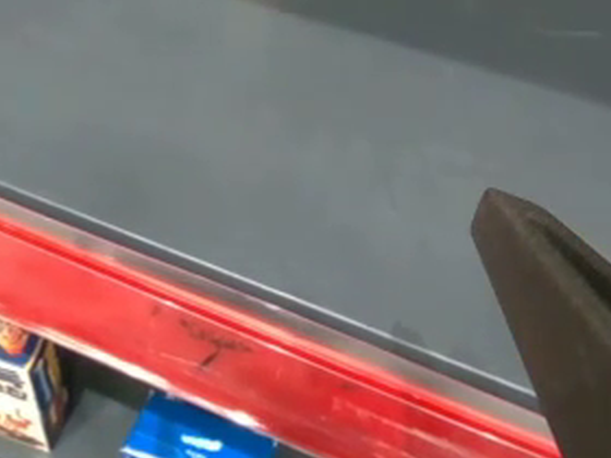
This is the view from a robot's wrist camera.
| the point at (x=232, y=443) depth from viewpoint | 47 centimetres |
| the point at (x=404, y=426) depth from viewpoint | 27 centimetres |
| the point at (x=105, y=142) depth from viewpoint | 28 centimetres |
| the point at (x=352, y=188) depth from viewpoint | 28 centimetres |
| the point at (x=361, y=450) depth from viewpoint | 28 centimetres |
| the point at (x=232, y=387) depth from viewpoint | 27 centimetres |
